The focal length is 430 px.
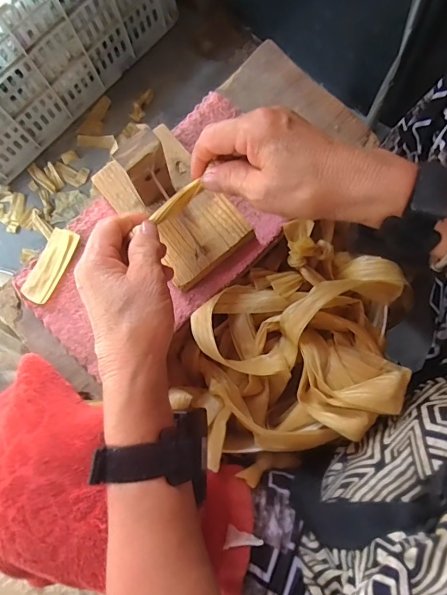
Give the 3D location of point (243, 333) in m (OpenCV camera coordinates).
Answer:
(0.021, 0.037, 0.443)

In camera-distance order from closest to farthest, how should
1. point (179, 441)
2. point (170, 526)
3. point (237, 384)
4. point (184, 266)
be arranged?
point (170, 526), point (179, 441), point (184, 266), point (237, 384)

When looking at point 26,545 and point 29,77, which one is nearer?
point 26,545

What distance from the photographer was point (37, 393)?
1.161 feet

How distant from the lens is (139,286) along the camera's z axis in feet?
0.94

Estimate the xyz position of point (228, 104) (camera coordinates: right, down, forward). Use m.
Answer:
(0.005, -0.193, 0.431)

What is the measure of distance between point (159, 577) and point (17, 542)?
0.11m

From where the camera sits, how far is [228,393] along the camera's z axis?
1.393 feet

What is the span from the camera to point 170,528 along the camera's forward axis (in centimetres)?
26.2

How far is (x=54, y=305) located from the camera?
41.8cm

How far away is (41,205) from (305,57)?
519 mm

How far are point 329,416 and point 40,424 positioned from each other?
0.24m

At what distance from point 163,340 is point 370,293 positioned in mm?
227

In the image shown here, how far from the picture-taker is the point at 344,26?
0.60 m

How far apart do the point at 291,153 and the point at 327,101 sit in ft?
0.66

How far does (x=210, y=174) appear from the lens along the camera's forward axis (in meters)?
0.32

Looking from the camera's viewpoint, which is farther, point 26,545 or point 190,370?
point 190,370

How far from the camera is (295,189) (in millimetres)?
277

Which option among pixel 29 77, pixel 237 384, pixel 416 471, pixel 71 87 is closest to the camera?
pixel 416 471

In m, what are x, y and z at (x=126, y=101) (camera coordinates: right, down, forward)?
(-0.181, -0.366, 0.803)

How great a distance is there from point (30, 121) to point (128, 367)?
64.6cm

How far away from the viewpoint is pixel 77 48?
0.70 metres

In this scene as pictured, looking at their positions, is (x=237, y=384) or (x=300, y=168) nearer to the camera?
(x=300, y=168)
